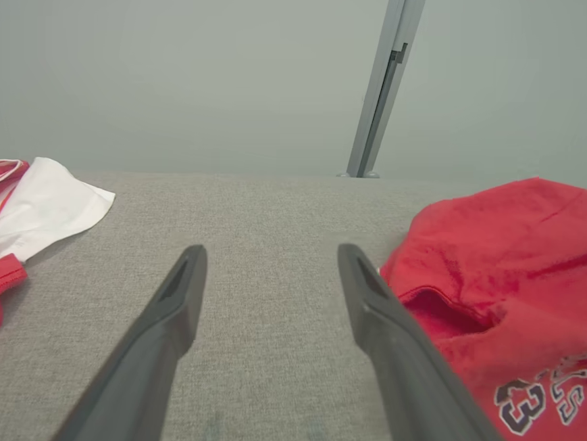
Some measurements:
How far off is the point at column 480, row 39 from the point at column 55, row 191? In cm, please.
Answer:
About 75.0 cm
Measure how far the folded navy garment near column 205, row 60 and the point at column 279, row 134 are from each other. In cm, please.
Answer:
Not in the image
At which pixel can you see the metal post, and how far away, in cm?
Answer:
column 388, row 74, 66.2 cm
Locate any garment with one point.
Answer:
column 557, row 297
